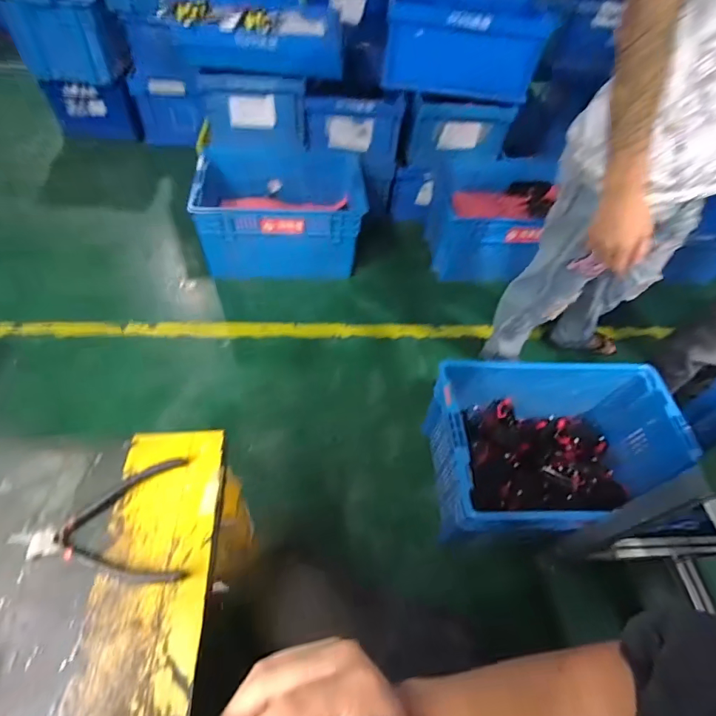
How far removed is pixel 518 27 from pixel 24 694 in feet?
6.219

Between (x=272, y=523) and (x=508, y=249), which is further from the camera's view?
(x=508, y=249)

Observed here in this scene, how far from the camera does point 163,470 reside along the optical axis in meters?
0.410

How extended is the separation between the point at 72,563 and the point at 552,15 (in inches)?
96.86

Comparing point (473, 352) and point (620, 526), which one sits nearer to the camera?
point (620, 526)

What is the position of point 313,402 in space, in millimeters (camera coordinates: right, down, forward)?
(-134, 134, 1262)

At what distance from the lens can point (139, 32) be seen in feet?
5.715

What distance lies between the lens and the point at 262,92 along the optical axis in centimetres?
144.2

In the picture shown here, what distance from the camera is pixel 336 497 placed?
1.128 m

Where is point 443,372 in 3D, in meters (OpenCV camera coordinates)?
(0.213, 0.036, 1.049)

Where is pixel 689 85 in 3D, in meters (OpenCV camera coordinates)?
(0.495, -0.408, 0.629)

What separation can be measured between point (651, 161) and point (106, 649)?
944 mm

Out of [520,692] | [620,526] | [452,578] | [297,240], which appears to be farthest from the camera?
[297,240]

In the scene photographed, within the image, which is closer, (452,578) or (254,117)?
(452,578)

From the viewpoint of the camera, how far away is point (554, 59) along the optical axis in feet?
6.345

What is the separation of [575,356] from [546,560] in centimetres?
81.9

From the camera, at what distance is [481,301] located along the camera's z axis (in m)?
1.561

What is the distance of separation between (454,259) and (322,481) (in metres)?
0.952

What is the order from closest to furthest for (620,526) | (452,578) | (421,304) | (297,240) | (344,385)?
(620,526) < (452,578) < (344,385) < (297,240) < (421,304)

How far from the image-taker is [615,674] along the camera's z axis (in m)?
0.316

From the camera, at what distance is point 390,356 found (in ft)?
4.546

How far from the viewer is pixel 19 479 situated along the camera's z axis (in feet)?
1.301

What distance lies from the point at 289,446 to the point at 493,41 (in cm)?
149.0
